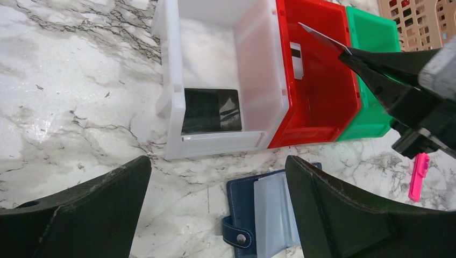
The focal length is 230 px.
Hey, can you tell whether the gripper is left or right of the red bin at 323,94 in this picture?
A: right B: left
-> B
Quick one: in the image, is the red bin at 323,94 right of the white bin at 219,35 or left of it?
A: left B: right
-> B
